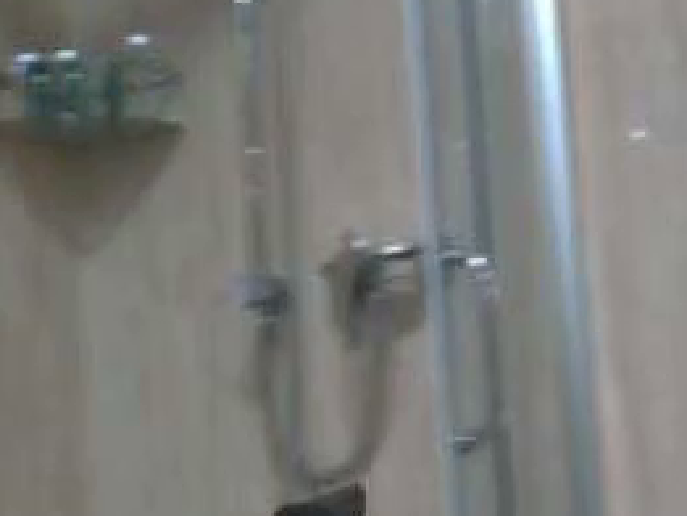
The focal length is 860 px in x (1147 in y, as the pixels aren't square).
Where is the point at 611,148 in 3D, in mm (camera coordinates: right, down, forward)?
(396, -121, 1204)

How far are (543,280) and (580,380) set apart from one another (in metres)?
0.123

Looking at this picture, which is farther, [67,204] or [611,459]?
[67,204]

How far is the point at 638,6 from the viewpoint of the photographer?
1.186 m

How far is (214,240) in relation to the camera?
1.468 meters

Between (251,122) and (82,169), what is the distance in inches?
12.45

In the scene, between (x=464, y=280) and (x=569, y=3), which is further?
(x=569, y=3)

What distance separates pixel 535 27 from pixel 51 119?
765 millimetres

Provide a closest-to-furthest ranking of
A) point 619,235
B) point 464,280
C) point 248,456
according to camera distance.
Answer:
point 464,280
point 619,235
point 248,456

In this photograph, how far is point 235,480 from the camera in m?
1.445

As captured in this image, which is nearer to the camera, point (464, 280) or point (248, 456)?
point (464, 280)

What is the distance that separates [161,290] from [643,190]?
31.47 inches

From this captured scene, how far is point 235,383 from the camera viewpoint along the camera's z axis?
1.449 metres

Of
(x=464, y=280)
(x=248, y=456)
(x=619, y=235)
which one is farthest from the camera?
(x=248, y=456)

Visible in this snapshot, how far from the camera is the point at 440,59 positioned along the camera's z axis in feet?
2.948

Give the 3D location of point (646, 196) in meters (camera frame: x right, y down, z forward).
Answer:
(0.440, -0.068, 1.182)

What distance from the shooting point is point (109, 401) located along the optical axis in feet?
5.074

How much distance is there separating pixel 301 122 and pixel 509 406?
0.651 m

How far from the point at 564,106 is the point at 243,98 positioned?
0.528 metres

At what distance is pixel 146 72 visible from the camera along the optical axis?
1.484 meters

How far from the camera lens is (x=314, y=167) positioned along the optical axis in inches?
55.08

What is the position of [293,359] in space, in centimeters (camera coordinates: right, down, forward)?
(-6.9, 12.0, 140.6)

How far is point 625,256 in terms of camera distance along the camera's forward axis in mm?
1195
